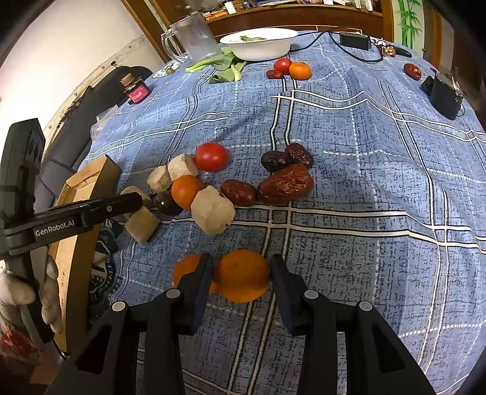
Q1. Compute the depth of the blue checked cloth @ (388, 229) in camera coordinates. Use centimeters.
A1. 10.3 cm

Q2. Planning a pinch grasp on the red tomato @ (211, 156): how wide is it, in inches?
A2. 1.3 in

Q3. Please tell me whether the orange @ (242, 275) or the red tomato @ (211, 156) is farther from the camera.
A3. the red tomato

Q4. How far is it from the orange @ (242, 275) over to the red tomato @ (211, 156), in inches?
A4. 4.4 in

